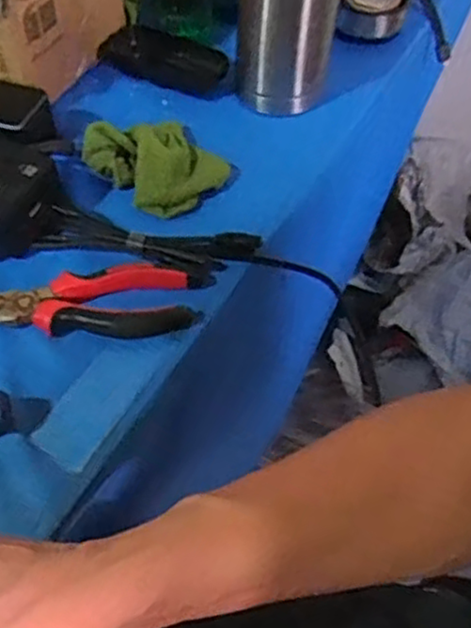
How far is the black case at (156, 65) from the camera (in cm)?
65.4
